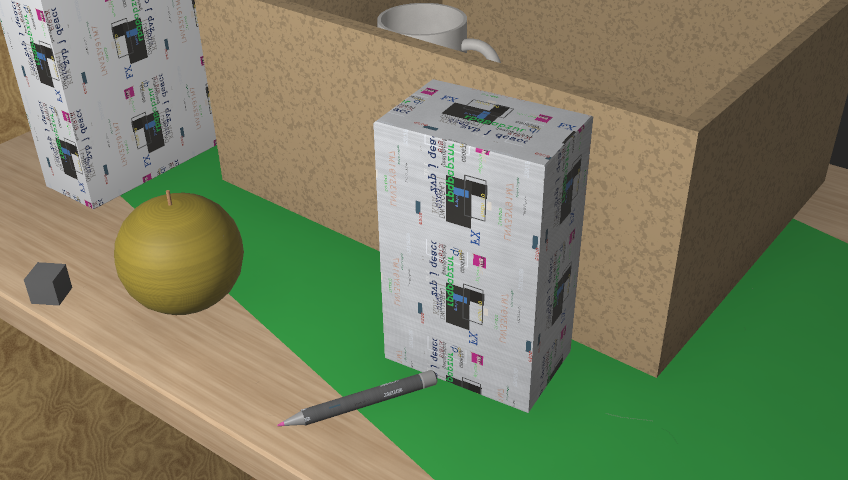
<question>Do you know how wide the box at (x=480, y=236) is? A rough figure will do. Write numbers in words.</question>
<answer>Five inches</answer>
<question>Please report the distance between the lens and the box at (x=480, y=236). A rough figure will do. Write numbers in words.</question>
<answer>Twenty inches</answer>
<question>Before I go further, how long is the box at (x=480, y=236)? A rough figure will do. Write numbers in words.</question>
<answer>Seven inches</answer>
